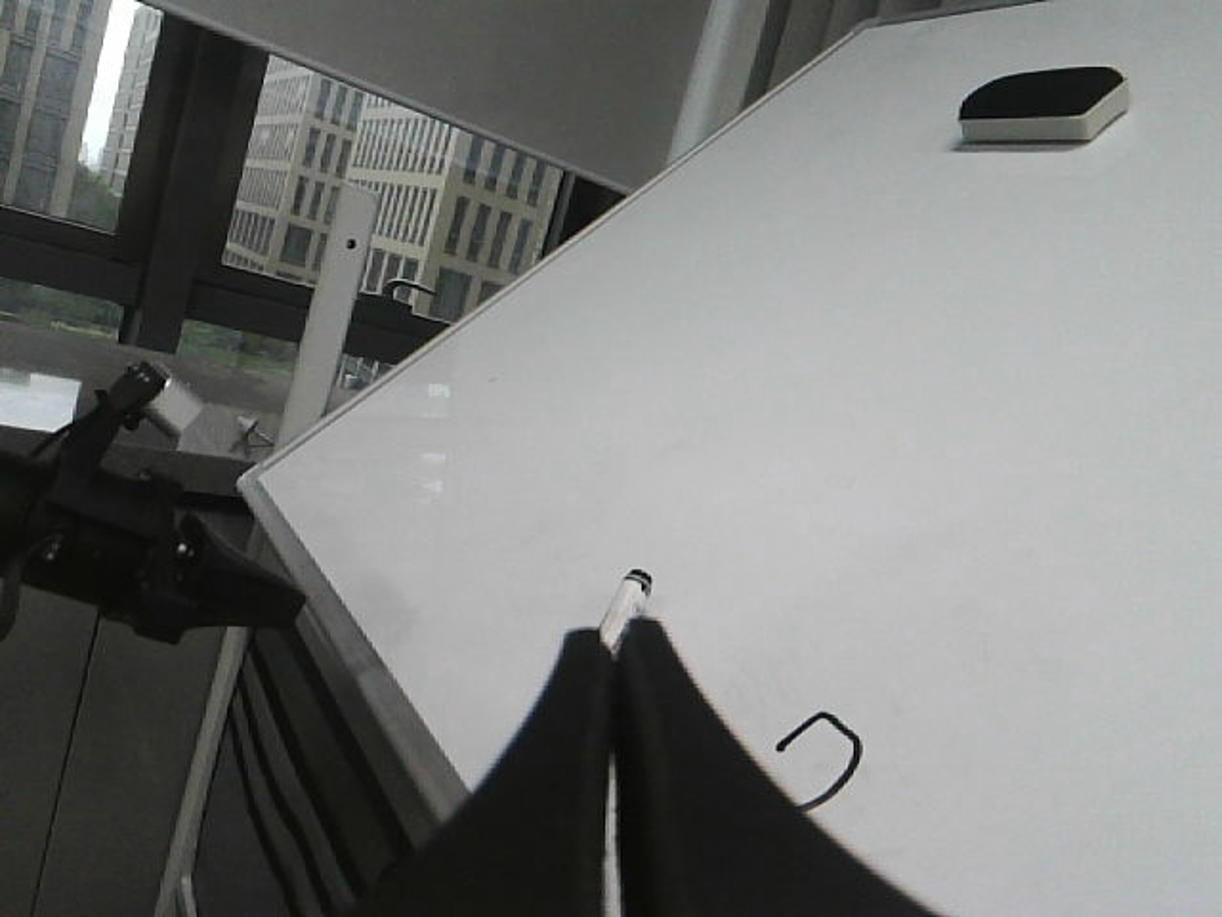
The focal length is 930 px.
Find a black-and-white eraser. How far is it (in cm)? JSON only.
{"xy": [1041, 107], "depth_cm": 66.6}
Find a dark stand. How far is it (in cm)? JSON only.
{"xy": [136, 543], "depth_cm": 43.5}
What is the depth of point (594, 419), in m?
0.67
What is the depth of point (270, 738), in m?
0.78
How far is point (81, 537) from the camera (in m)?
0.42
